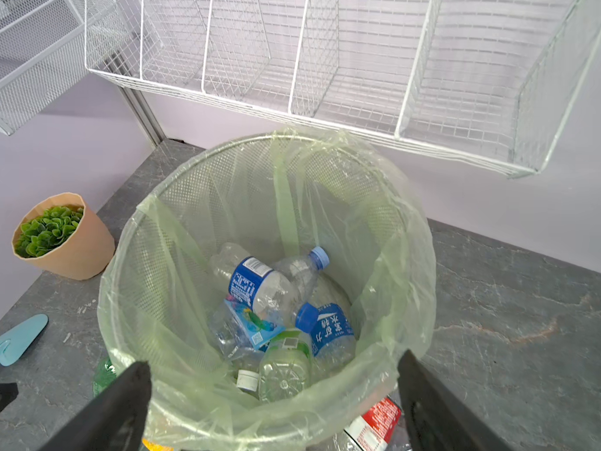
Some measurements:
is point (436, 392) nearer to camera compared to point (86, 312)
(Y/N) Y
Given 20 centimeters, is point (373, 18) nearer the camera than that? (Y/N) N
Which is the more faraway one, the bin at pixel (259, 285) or the pale blue trowel at pixel (14, 337)? The pale blue trowel, I'd say.
How far back from the lens is point (180, 367)? I need it in centimeters. It's about 24 centimeters away.
